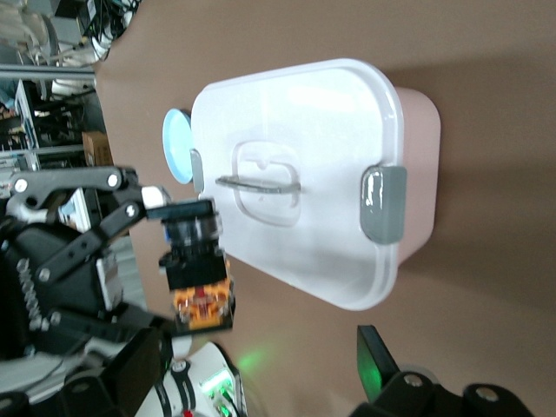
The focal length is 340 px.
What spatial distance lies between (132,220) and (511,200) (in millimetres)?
353

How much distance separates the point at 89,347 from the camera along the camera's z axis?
207 mm

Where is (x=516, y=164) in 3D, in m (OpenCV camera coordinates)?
(0.234, -0.045, 0.330)

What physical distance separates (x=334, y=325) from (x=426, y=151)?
35.7cm

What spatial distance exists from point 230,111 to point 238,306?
1.828 ft

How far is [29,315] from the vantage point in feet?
0.694

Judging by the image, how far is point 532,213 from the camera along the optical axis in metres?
0.328

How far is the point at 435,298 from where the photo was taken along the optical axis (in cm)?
42.6

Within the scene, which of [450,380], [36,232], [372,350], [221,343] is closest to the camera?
[372,350]

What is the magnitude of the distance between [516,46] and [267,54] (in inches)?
14.45

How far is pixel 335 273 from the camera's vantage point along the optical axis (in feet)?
1.095

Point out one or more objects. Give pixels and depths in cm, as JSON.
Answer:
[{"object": "orange switch", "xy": [199, 267], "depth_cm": 17.8}]

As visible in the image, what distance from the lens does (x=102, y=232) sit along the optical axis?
19.9cm

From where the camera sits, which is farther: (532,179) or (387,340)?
(387,340)

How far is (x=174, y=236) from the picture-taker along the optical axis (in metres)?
0.178

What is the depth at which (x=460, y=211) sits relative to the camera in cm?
38.0

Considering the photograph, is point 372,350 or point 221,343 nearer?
point 372,350

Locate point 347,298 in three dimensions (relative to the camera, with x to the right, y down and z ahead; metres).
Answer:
(0.066, 0.087, 0.329)
